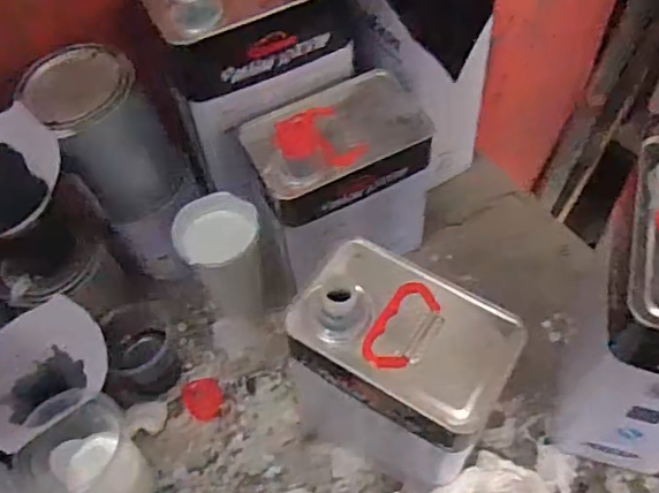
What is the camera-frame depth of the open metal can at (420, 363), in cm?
56.5
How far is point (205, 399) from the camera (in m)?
0.659
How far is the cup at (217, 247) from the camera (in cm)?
67.8
